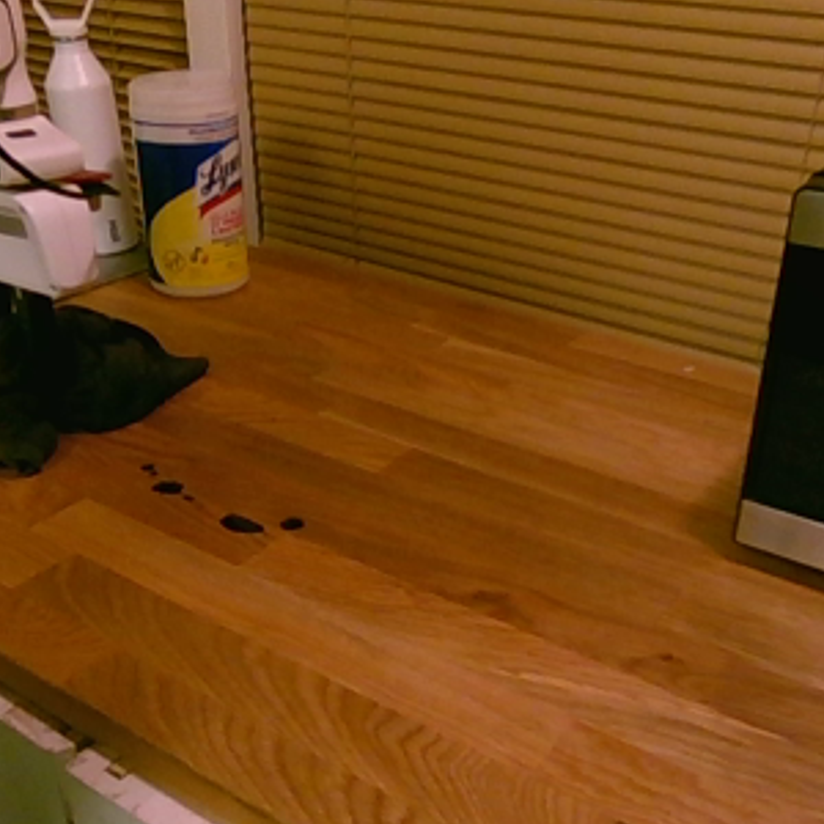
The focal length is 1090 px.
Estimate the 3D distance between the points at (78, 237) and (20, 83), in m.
0.118
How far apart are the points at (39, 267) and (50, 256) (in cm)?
1.2
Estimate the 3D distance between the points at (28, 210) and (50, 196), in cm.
2.1
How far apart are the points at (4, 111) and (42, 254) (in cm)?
10.6
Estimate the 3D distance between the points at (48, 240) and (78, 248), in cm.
2.4
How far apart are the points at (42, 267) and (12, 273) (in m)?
0.049
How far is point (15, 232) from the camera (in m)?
0.775
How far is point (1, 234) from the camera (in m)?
0.786
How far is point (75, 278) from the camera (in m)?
0.774
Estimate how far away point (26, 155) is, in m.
0.738
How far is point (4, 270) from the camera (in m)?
0.800
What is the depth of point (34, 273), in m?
0.772
